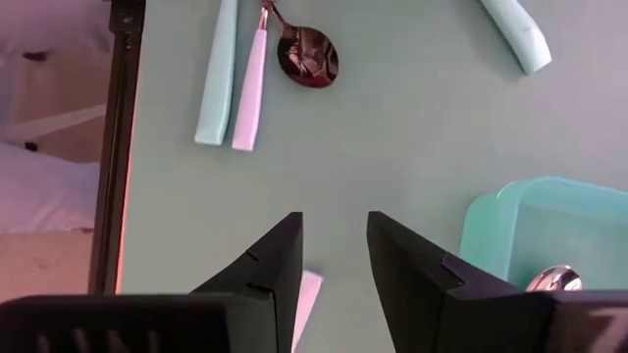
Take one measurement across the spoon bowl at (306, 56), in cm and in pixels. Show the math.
Physical span: about 3.5 cm
Edges: (281, 67), (307, 26)
Span in pixels = sqrt((307 - 281)^2 + (67 - 26)^2) = 49 px
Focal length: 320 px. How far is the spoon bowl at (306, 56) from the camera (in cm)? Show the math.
Depth = focal length * physical span / span in pixels = 320 * 3.5 / 49 = 22.9 cm
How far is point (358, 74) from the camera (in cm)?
22.9
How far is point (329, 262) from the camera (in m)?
0.222
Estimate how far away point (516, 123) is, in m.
0.225
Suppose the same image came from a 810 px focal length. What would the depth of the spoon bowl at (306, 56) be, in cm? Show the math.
Depth = focal length * physical span / span in pixels = 810 * 3.5 / 49 = 57.9 cm
